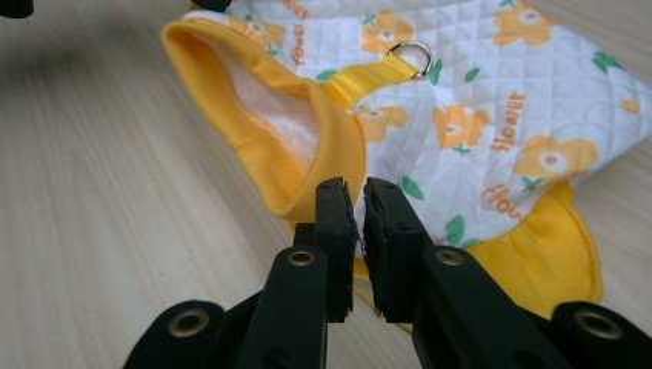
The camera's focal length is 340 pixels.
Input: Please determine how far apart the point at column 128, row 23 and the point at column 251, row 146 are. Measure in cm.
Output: roughly 18.5 centimeters
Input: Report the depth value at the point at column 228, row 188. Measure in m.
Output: roughly 0.169 meters
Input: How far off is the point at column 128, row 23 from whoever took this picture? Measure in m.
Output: roughly 0.242 meters
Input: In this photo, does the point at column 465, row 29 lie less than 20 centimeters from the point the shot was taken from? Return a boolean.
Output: true
